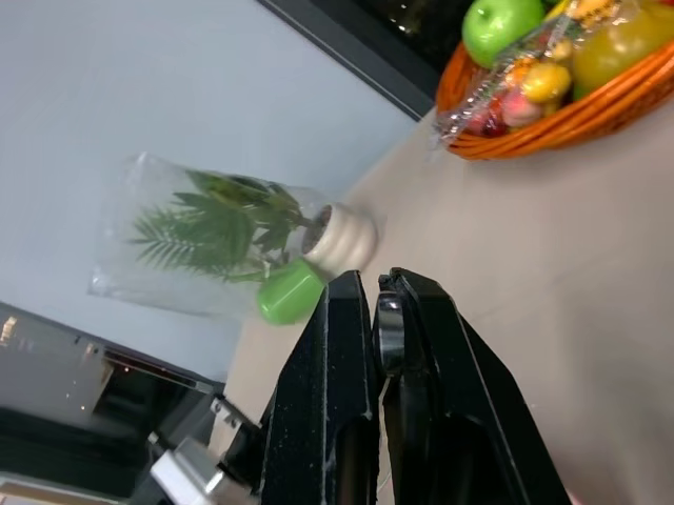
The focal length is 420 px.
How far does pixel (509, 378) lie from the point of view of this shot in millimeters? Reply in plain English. Pixel (509, 378) appears at a camera distance of 64 mm.
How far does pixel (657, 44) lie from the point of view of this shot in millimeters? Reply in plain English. Pixel (657, 44) appears at a camera distance of 250 mm.
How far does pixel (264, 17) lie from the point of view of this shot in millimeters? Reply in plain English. Pixel (264, 17) appears at a camera distance of 714 mm.
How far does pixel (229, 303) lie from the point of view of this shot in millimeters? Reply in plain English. Pixel (229, 303) appears at a camera distance of 564 mm.
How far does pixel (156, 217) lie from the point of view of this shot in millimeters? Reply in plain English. Pixel (156, 217) appears at a camera distance of 466 mm.
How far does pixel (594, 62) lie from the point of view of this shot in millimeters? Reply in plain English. Pixel (594, 62) appears at a camera distance of 272 mm.
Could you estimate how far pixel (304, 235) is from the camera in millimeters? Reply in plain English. Pixel (304, 235) is at a depth of 533 mm.
